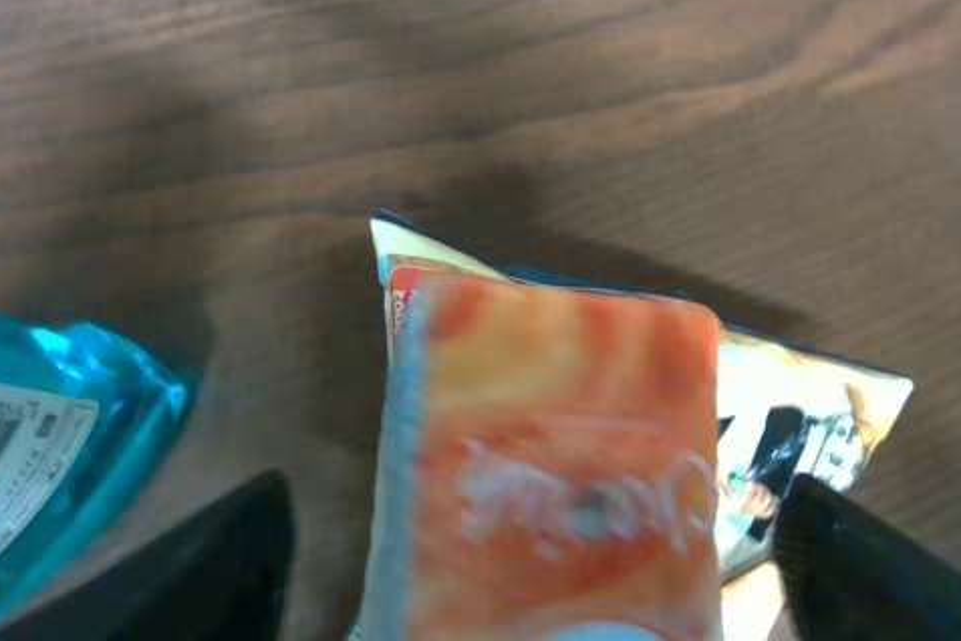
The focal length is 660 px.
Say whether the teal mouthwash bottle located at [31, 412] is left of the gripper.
Yes
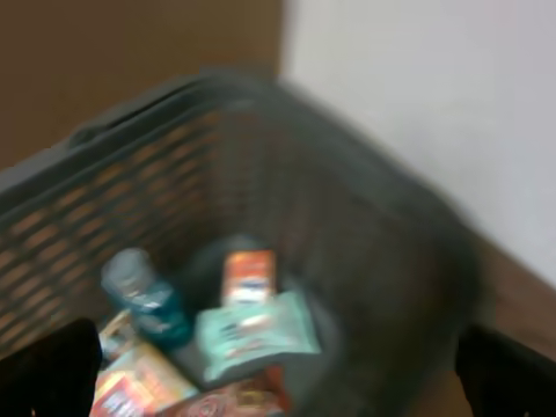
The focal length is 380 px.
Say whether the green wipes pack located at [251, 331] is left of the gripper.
Yes
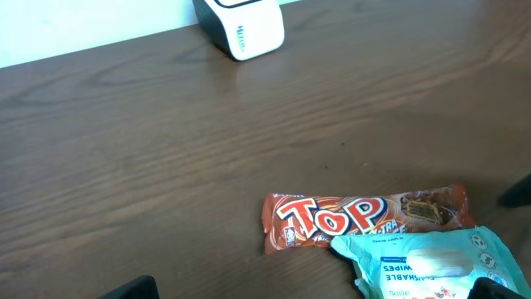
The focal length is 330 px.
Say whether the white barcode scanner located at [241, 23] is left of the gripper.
Yes
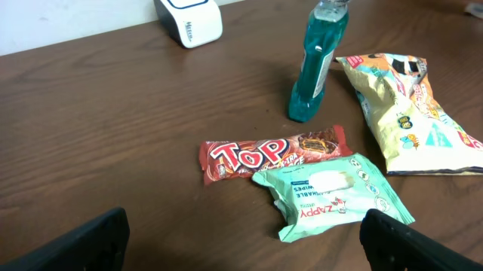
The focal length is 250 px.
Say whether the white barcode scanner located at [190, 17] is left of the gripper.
Yes
